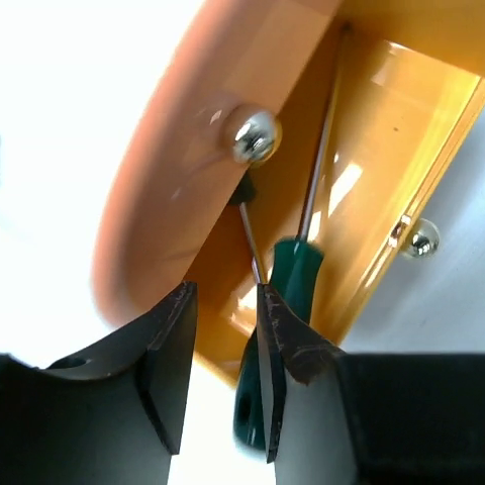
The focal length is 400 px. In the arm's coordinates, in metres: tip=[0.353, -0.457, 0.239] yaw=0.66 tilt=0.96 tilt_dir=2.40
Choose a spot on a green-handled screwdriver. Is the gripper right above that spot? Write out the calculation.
Green-handled screwdriver: at (298, 258)
Where the gripper would land: (291, 276)
Offset right in the image ≈ 0.023 m
Offset up in the image ≈ 0.014 m
Image right, in the arm's axes = (cos(yaw), sin(yaw)) = (cos(0.66), sin(0.66)) = (0.790, 0.613)
Image up, in the arm's axes = (-sin(yaw), cos(yaw)) = (-0.613, 0.790)
Move = offset right × image right + offset up × image up = 0.023 × (0.790, 0.613) + 0.014 × (-0.613, 0.790) = (0.010, 0.025) m
New position = tip + move = (0.353, -0.457) + (0.010, 0.025) = (0.363, -0.432) m
Distance to move = √(0.010² + 0.025²) = 0.027 m
Lined up (within 0.02 m)? 0.027 ≥ 0.02, so no
